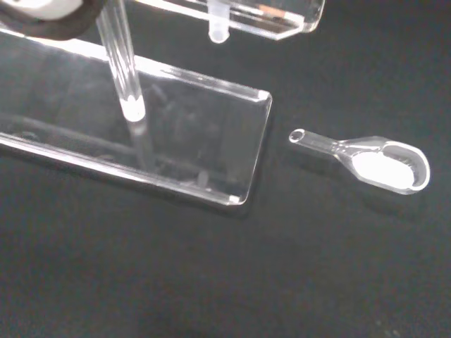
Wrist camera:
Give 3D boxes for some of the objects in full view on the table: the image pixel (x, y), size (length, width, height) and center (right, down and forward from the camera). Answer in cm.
1. clear glass weighing funnel: [399, 167], [10.4, 3.2, 2.2], [10.1, -0.8, 32.4] cm

